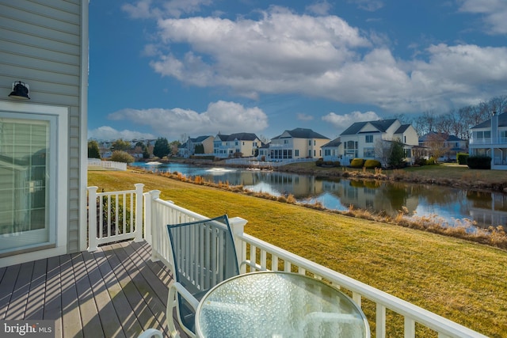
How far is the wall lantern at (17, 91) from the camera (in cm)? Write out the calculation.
Edges: (8, 95), (29, 95)
Real span ≈ 27.0 cm
Span in the image = 29 - 8 = 21 px
Focal length ≈ 270 px
Depth = focal length * real span / span in the image = 270 * 27.0 / 21 = 347.1 cm
